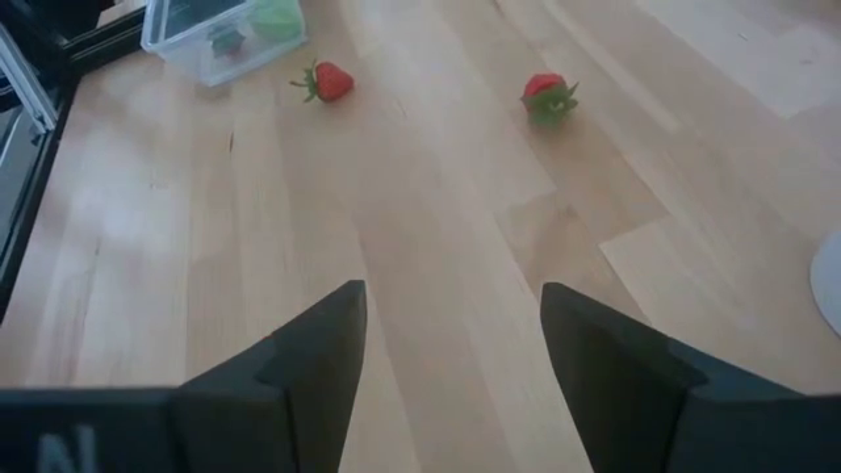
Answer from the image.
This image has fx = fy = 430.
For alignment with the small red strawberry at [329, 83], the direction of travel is left.
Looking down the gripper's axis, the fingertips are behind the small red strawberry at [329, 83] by 32.5 cm.
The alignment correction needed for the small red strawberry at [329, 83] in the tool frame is 9.5 cm to the left and 4.7 cm up.
